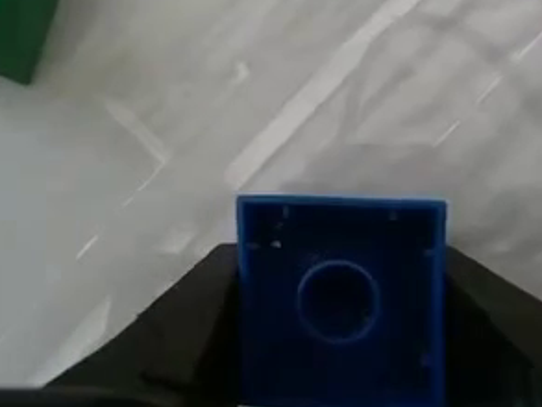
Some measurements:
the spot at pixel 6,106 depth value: 4.8 in
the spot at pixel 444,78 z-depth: 4.3 in
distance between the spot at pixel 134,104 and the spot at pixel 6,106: 1.1 in
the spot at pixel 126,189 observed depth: 4.7 in
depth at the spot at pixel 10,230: 4.8 in
